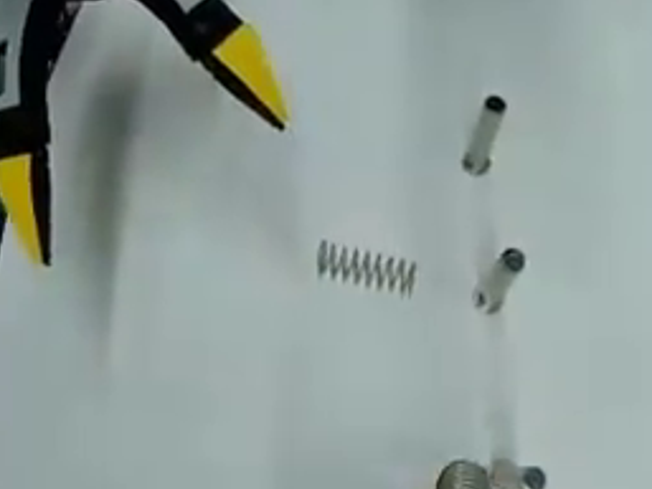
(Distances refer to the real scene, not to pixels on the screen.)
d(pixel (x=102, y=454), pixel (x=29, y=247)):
4.7 inches.
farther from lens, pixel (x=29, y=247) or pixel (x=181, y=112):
Pixel (x=181, y=112).
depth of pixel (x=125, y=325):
11.1 inches.
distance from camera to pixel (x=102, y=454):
10.1 inches.
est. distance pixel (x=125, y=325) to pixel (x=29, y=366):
2.8 inches.
